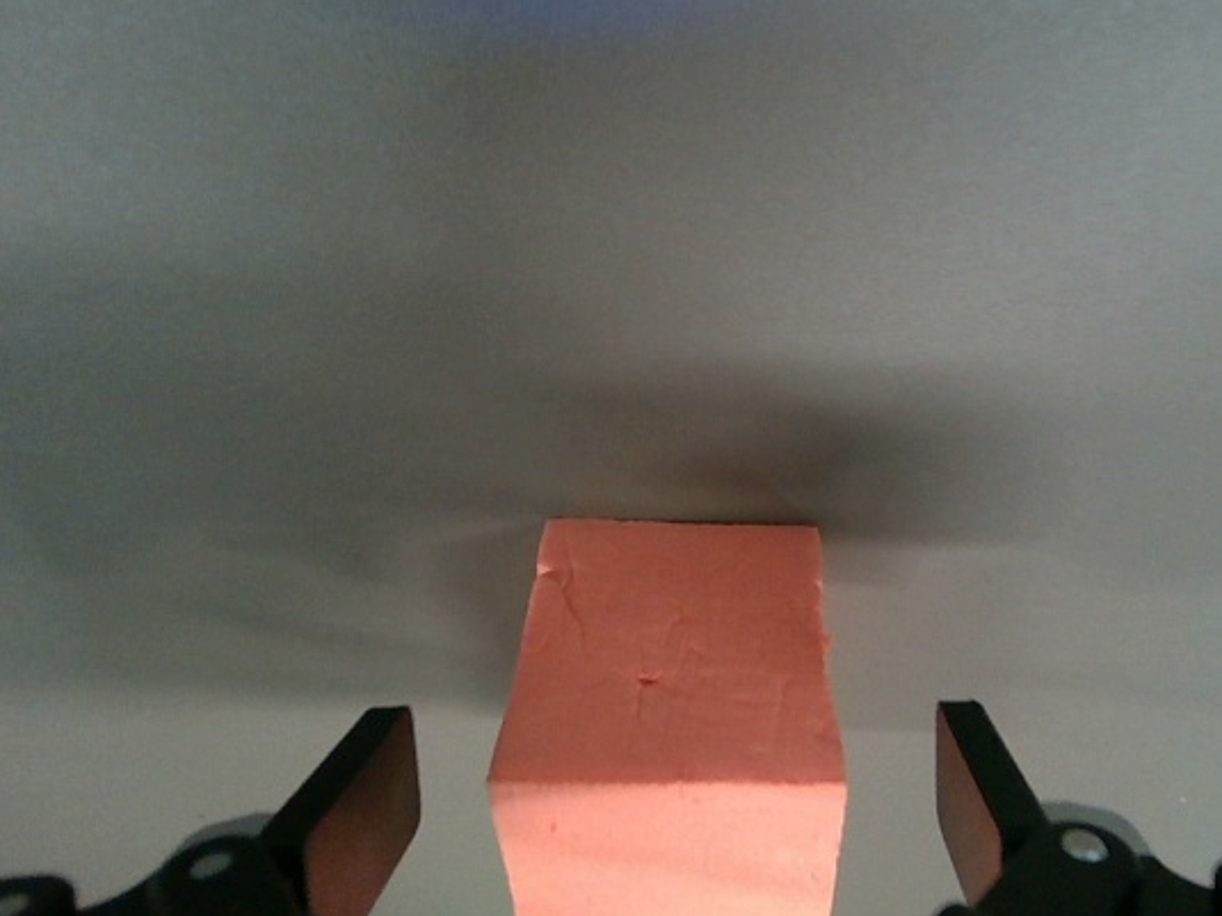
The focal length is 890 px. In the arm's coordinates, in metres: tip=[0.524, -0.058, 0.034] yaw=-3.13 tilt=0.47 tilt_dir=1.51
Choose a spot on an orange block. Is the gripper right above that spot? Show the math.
Orange block: at (668, 782)
Going straight down, the gripper lands at: (678, 720)
Offset right in the image ≈ 0.000 m
Offset up in the image ≈ 0.012 m (measured in the arm's xy plane; from this camera angle, the point appears below the landing spot)
Image right, in the arm's axes = (cos(yaw), sin(yaw)) = (cos(-3.13), sin(-3.13)) = (-1.000, -0.012)
Image up, in the arm's axes = (-sin(yaw), cos(yaw)) = (0.012, -1.000)
Move = offset right × image right + offset up × image up = 0.000 × (-1.000, -0.012) + 0.012 × (0.012, -1.000) = (0.000, -0.012) m
Target = tip + move = (0.524, -0.058) + (0.000, -0.012) = (0.524, -0.070) m
Distance to move = √(0.000² + (-0.012)²) = 0.012 m
Lined up (within 0.02 m)? 0.012 < 0.02, so yes
